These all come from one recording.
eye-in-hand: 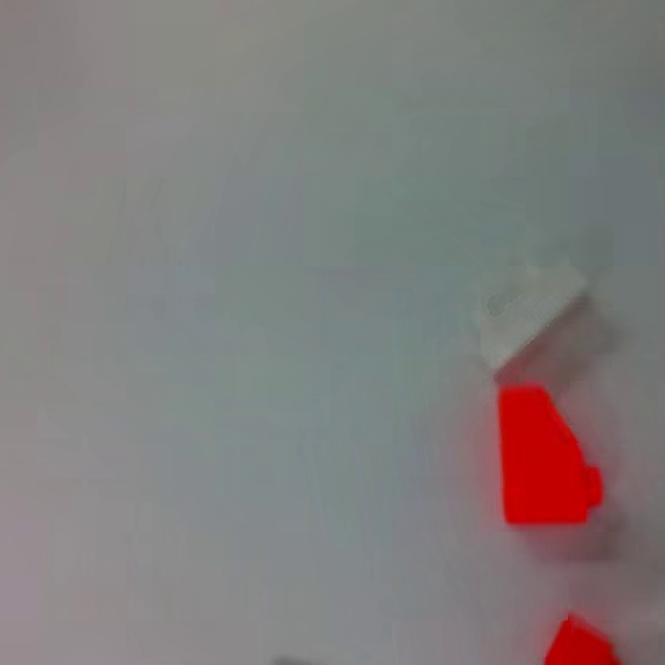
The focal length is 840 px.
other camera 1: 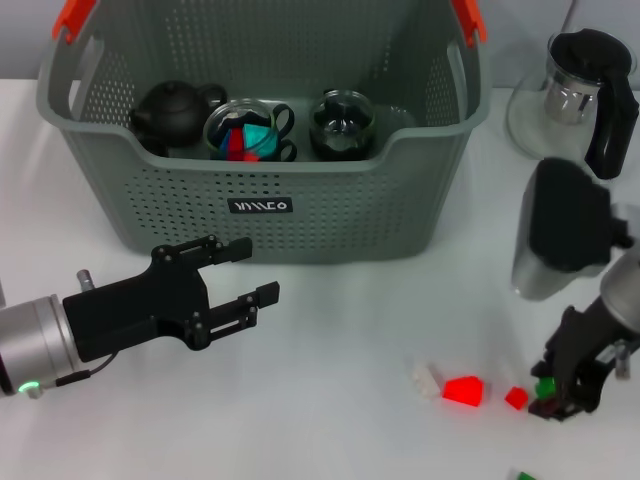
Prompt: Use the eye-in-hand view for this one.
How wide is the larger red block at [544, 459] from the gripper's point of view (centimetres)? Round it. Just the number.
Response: 2

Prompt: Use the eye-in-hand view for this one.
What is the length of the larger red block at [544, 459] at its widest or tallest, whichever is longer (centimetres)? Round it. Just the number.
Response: 3

